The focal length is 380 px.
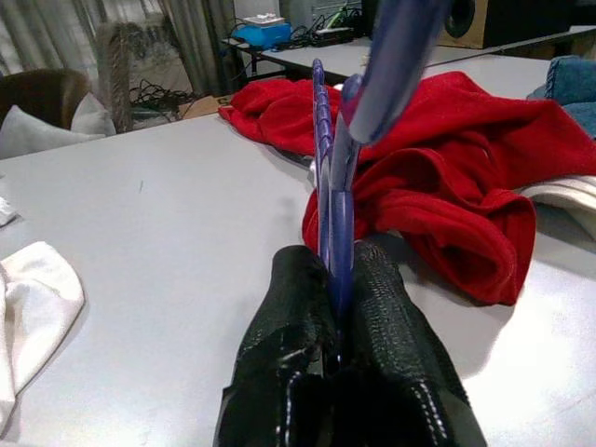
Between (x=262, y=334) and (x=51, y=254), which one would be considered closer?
(x=262, y=334)

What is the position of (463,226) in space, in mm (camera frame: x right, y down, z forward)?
(85, 2, 194)

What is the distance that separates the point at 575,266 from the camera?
238 millimetres

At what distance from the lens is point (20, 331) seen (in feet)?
0.812

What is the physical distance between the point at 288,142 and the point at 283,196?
9.6 cm

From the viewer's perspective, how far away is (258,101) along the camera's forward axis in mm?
601

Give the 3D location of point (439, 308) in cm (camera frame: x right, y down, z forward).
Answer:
(8.4, 5.1, 22.3)

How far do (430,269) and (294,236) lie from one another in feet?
0.362

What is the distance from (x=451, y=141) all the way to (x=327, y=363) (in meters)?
0.220

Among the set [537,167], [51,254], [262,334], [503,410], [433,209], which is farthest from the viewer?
[51,254]

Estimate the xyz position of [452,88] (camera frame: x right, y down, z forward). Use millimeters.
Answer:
(102, -87, 247)

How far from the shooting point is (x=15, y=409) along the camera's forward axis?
204mm

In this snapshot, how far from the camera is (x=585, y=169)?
253mm

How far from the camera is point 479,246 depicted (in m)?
0.193

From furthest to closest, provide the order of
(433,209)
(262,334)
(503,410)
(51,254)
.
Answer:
(51,254) → (433,209) → (503,410) → (262,334)

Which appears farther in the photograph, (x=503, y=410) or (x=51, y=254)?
(x=51, y=254)

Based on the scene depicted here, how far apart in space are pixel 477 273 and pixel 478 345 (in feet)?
0.123

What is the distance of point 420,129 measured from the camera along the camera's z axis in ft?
0.778

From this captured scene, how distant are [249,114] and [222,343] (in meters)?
0.460

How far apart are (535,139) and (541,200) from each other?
0.044 metres

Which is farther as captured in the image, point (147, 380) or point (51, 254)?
point (51, 254)

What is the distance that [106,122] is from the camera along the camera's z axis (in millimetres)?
1271

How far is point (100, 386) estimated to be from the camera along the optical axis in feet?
0.684
